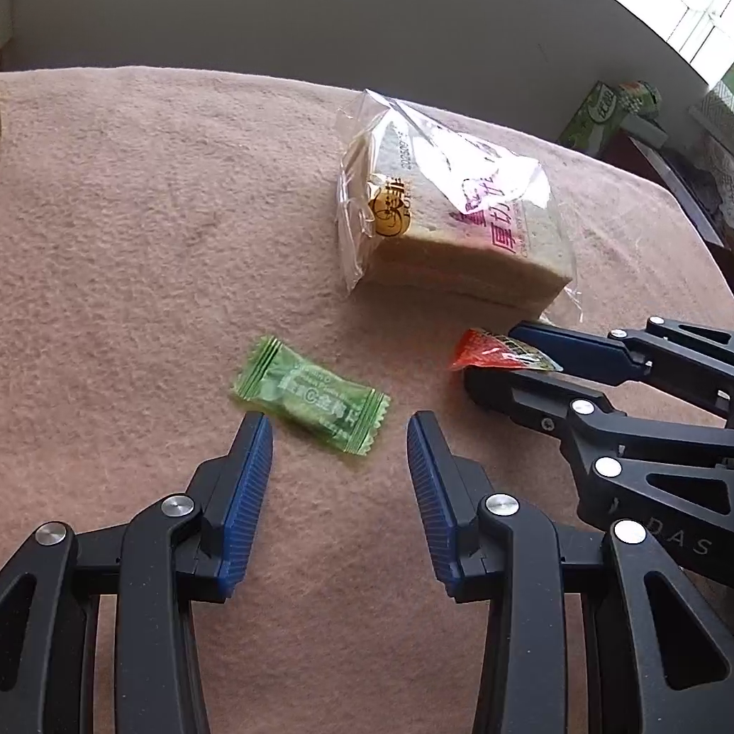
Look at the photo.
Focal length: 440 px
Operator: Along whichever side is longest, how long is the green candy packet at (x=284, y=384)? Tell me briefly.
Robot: Best guess, 1.9 inches.
